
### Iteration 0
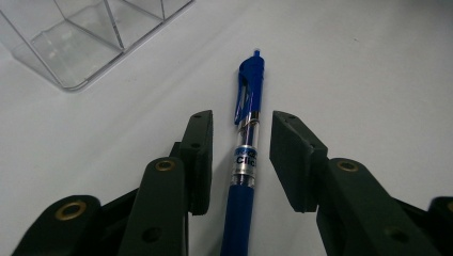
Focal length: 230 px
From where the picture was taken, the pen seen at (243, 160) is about 10.1 cm away.

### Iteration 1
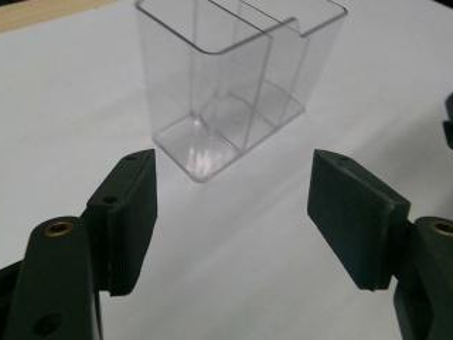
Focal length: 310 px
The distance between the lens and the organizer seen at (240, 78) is 16.0 cm.
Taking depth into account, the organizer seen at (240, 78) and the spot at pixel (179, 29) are 6.4 cm apart.
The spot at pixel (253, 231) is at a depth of 19.7 cm.
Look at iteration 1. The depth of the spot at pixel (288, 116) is 25.1 cm.
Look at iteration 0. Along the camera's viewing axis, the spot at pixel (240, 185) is 9.5 cm out.
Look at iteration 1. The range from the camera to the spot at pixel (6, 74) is 26.0 cm.
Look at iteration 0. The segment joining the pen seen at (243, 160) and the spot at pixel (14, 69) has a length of 15.3 cm.
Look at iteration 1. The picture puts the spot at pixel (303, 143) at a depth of 24.7 cm.
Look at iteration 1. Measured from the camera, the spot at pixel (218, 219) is 20.0 cm away.
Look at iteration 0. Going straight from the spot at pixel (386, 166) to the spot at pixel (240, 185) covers 9.2 cm.
